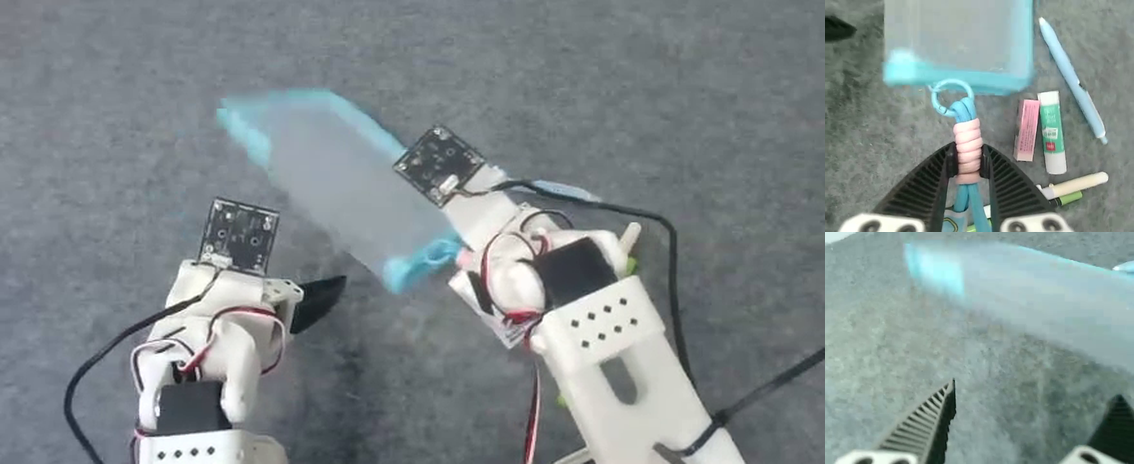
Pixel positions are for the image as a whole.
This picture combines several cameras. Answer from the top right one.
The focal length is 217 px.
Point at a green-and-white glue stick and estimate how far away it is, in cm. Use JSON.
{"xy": [1052, 132], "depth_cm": 21.0}
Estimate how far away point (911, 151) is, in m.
0.205
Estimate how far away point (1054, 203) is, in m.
0.224
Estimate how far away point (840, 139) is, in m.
0.195
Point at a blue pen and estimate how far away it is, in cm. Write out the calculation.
Position in the image: (1073, 80)
Edges: (1039, 18), (1107, 142)
Apparent span = sqrt((1107 - 1039)^2 + (142 - 18)^2) = 141 px
Physical span: about 14.9 cm
Distance from the camera = focal length * physical span / apparent span = 217 * 14.9 / 141 = 22.9 cm
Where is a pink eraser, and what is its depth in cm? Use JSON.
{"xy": [1027, 129], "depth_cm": 20.7}
